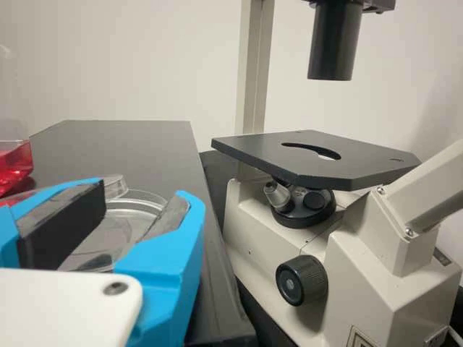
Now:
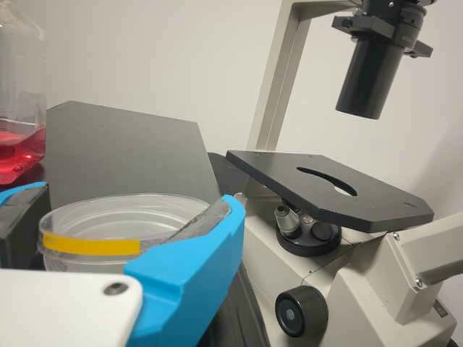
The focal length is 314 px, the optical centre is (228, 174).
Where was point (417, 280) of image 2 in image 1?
[407, 230]
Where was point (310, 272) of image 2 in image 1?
[307, 242]
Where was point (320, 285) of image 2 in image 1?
[317, 253]
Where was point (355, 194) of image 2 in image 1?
[339, 158]
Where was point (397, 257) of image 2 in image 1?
[384, 211]
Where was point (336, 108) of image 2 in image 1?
[308, 77]
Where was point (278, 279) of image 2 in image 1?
[279, 254]
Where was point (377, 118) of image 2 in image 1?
[349, 78]
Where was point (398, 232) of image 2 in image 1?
[382, 186]
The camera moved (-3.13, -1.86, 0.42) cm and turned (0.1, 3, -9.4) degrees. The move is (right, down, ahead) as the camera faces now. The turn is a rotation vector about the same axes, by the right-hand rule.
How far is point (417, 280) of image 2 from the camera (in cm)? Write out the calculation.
Same point in image 1: (407, 230)
Lens distortion: small
Corrected for the turn = (407, 230) rotated by (-0.1, -3, 9.4) degrees = (375, 255)
Disparity in x = 375 - 417 = -42 px
Pixels from centre = 375 - 228 = 147 px
Depth = (focal length · move right - pixels from centre · move ahead) / disparity = (314 · (-3.13) - 147 · 0.42) / (-42) = (-982.82 - 61.74) / (-42) = -1044.56 / (-42) = 24.9 cm
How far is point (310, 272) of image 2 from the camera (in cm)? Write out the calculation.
Same point in image 1: (307, 242)
Lens distortion: small
Corrected for the turn = (307, 242) rotated by (-0.1, -3, 9.4) degrees = (278, 252)
Disparity in x = 278 - 310 = -32 px
Pixels from centre = 278 - 228 = 50 px
Depth = (focal length · move right - pixels from centre · move ahead) / disparity = (314 · (-3.13) - 50 · 0.42) / (-32) = (-982.82 - 21) / (-32) = -1003.82 / (-32) = 31.4 cm
